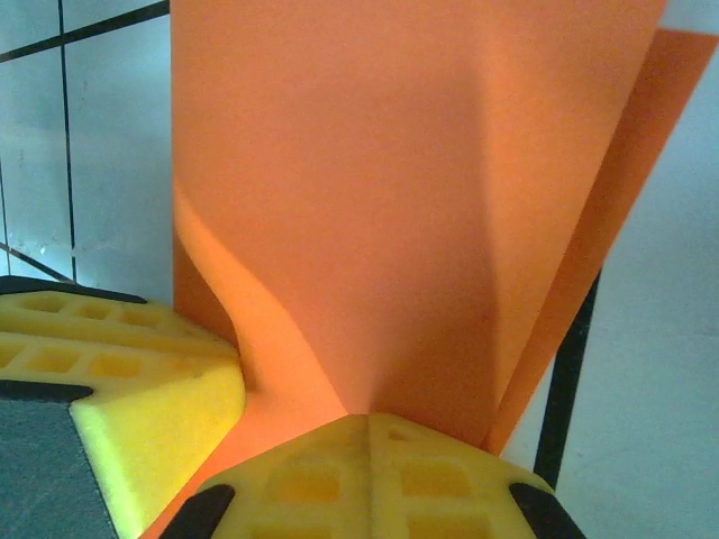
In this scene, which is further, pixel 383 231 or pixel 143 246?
pixel 143 246

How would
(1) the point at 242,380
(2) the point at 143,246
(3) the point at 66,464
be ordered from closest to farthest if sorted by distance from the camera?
(3) the point at 66,464 < (1) the point at 242,380 < (2) the point at 143,246

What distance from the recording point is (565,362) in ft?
0.227

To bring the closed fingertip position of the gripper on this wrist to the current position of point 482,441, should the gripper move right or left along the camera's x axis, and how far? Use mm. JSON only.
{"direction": "right", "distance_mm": 20}

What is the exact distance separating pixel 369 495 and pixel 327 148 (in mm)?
64

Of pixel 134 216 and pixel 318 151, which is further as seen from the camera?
pixel 134 216

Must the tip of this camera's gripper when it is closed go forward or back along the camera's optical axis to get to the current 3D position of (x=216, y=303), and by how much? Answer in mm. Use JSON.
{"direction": "forward", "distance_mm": 31}

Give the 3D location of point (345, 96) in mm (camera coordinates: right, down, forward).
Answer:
(-3, -34, 84)

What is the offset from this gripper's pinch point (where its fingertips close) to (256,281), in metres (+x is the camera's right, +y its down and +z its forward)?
(-0.027, -0.033, 0.017)

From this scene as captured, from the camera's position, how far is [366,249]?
8.8 cm

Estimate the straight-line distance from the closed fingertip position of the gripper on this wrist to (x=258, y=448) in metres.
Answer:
0.044

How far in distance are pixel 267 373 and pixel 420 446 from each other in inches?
2.08

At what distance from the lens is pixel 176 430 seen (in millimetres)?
96

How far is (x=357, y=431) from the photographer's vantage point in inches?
3.16

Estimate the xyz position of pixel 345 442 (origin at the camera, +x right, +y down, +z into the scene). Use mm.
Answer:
(-2, 29, 76)

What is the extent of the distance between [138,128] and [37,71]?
0.310ft

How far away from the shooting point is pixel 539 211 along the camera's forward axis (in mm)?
67

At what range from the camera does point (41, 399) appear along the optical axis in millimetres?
78

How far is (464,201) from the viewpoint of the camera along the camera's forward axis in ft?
0.241

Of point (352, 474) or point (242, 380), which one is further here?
point (242, 380)

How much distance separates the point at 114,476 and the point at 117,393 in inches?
0.63

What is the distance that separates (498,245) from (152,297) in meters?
0.123

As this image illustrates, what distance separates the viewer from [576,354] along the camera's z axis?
0.068 meters

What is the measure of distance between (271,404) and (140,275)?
73mm

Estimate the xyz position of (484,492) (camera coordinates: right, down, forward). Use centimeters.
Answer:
(1.7, 3.0, 6.1)

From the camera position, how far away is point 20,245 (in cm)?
23.7

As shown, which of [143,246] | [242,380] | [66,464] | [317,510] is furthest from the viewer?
[143,246]
